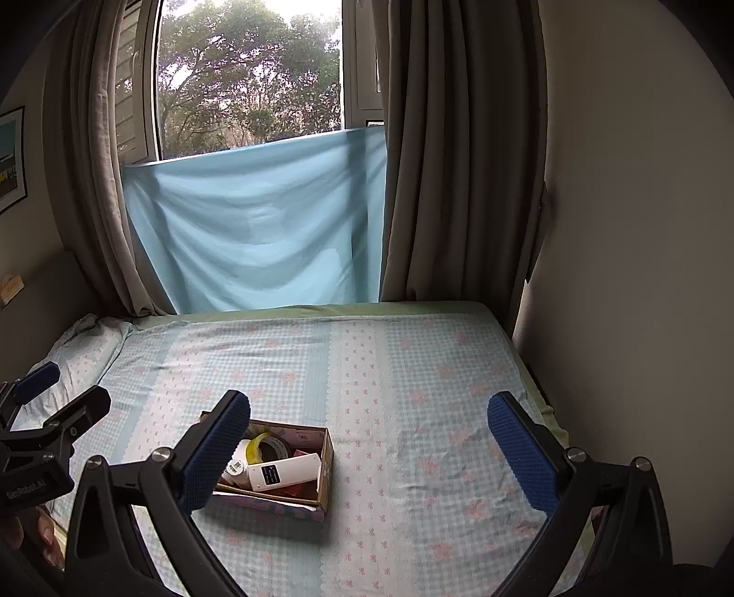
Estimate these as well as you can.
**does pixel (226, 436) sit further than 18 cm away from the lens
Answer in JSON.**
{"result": false}

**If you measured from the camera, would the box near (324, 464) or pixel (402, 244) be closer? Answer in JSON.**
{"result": "box near (324, 464)"}

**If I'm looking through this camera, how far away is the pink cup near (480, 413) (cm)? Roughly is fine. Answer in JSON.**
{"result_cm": null}

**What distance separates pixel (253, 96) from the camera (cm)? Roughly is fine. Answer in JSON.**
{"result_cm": 79}

